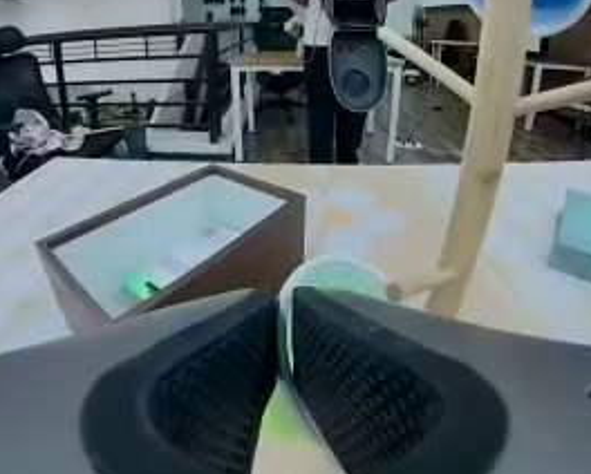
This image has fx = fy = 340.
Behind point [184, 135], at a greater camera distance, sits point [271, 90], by 0.71 meters.
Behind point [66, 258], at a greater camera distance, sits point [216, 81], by 1.99 meters.
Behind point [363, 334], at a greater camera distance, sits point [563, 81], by 2.59 meters.
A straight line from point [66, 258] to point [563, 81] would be 4.03 meters long.
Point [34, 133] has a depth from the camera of 1.32 meters.
